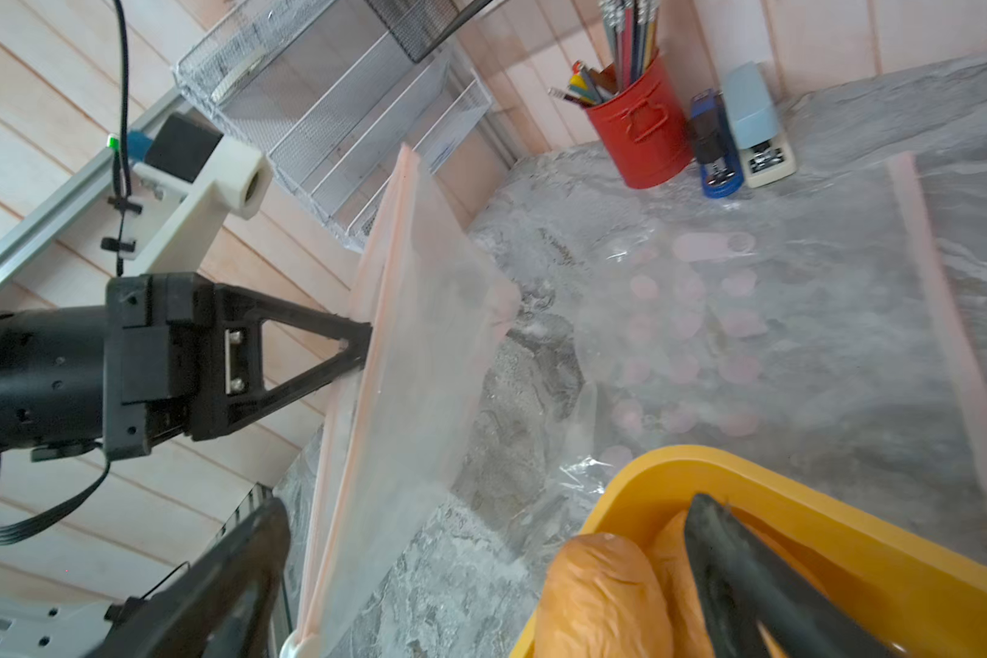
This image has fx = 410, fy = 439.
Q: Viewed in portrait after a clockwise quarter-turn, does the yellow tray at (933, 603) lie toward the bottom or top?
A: Bottom
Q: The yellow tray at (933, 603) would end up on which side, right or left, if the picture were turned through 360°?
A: Right
